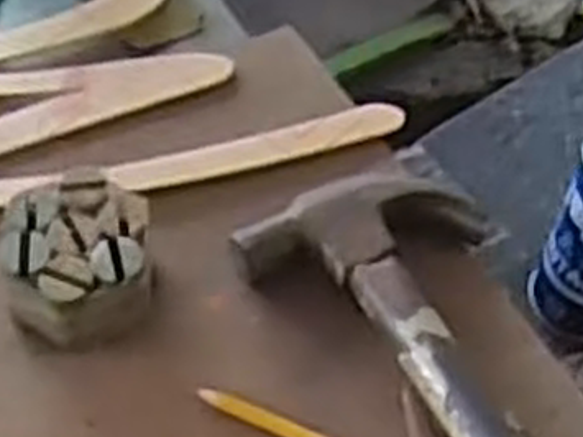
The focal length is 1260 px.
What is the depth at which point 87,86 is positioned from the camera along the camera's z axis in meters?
0.708

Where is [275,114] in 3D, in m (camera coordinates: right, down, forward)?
(-0.009, -0.059, 0.704)

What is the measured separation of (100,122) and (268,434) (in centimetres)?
21.0

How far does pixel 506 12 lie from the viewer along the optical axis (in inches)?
64.78

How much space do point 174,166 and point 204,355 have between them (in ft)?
0.342

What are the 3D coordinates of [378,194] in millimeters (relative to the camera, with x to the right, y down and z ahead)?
(45, -12, 650)

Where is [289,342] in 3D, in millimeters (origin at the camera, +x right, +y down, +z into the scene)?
(-1, 61, 629)

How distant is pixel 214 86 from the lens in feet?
2.348

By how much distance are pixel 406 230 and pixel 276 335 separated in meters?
0.085

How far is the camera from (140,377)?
618mm

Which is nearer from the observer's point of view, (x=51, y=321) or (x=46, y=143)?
(x=51, y=321)

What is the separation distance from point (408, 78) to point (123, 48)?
0.889 meters

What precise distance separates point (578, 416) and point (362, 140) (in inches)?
7.61

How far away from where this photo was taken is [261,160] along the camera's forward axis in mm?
685

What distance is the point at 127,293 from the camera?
23.56 inches

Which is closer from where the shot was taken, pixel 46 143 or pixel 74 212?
pixel 74 212

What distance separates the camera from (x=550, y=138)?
3.104 ft

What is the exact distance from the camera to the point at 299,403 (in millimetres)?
609

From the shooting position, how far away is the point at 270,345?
628 mm

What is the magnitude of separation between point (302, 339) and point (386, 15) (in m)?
1.124
